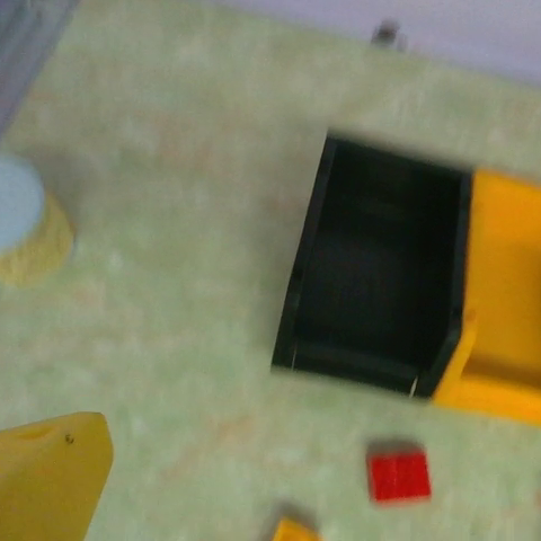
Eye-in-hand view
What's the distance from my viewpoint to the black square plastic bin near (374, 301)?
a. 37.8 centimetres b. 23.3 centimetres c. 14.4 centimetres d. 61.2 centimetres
a.
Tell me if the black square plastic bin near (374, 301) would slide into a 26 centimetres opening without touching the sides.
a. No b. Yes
b.
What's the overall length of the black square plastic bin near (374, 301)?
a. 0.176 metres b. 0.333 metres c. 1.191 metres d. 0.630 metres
a.
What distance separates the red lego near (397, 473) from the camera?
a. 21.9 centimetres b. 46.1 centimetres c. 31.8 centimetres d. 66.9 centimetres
c.
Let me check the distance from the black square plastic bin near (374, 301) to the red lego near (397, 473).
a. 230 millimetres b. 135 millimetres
b.
